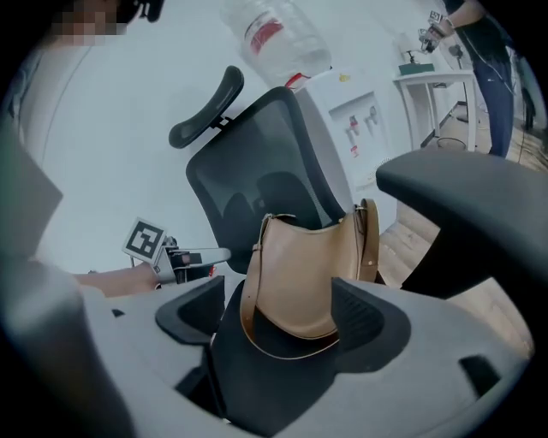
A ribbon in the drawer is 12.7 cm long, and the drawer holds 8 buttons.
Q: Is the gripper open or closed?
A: It is open.
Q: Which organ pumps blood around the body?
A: The heart
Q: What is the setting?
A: It is an indoor room with white walls and a light wood-look floor.
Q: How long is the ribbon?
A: The ribbon is 12.7 cm long.
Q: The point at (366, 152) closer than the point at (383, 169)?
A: No
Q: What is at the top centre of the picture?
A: It is a large clear water bottle on a white dispenser.
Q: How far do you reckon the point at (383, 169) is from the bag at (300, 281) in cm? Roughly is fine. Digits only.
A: 23
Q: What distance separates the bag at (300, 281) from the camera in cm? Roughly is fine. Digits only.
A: 24
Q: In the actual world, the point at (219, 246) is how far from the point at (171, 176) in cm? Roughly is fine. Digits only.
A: 43
